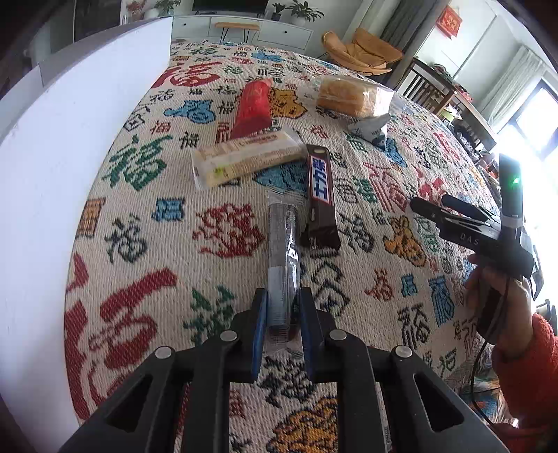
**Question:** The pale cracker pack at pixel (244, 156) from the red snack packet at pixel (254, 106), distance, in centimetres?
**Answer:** About 6.6 centimetres, straight-line.

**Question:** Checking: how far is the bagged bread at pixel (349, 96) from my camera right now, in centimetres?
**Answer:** The depth is 21.0 centimetres.

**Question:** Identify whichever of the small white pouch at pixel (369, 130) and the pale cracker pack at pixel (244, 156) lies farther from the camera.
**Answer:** The small white pouch is further.

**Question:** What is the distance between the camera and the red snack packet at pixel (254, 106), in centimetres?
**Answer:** The depth is 17.9 centimetres.

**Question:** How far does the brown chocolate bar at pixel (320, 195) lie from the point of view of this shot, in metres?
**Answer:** Roughly 0.157 metres.

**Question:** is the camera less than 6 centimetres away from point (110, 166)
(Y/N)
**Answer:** N

